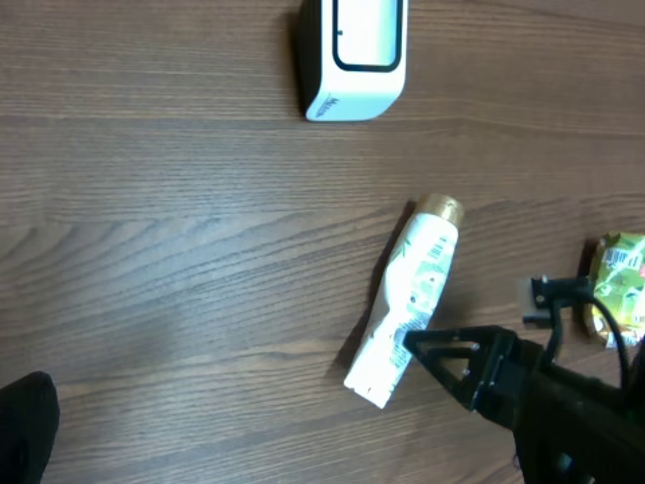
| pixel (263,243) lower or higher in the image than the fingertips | higher |
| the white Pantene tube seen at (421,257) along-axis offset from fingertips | 299 mm |
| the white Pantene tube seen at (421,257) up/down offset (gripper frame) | 124 mm down |
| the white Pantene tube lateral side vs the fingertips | right |
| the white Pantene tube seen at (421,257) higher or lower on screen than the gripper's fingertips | higher |
